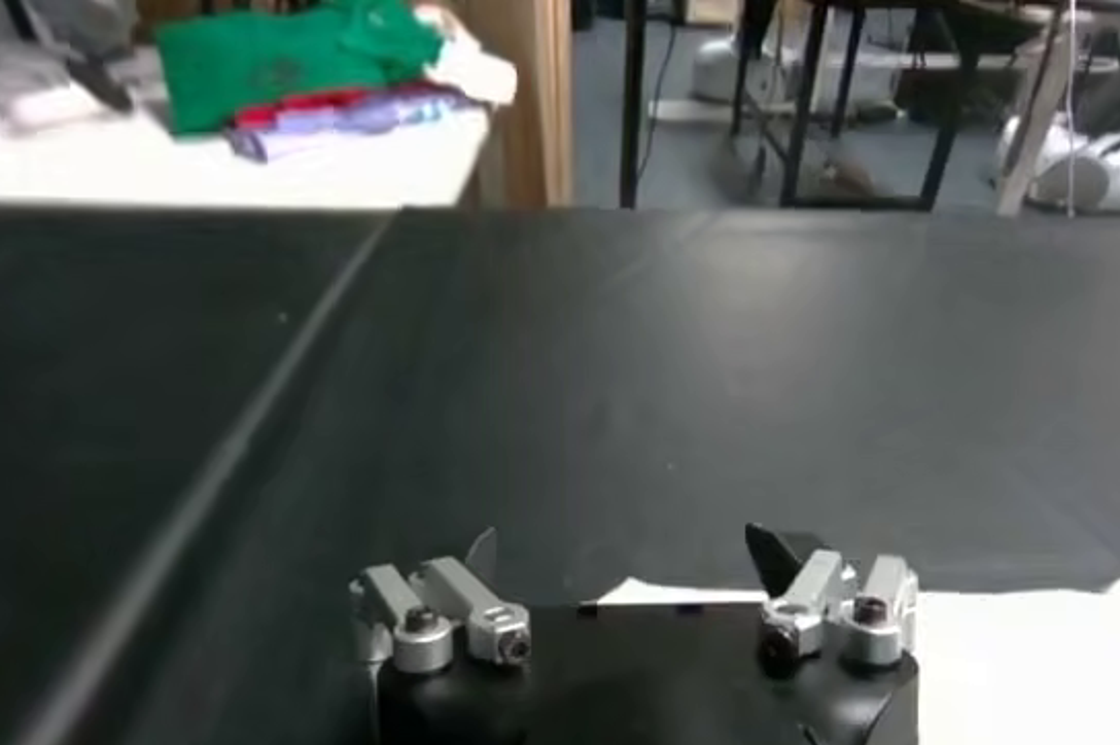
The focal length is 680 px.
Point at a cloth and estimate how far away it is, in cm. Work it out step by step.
Pixel: (248, 58)
Endpoints: (166, 82), (433, 29)
Size in pixels = √((433 − 166)² + (82 − 29)²) = 272 px
True size ≈ 28.2 cm
Distance from the camera = focal length × true size ÷ size in pixels = 680 × 28.2 ÷ 272 = 70.5 cm
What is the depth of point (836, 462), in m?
0.32
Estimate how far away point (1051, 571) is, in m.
0.27
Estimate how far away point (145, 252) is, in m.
0.47
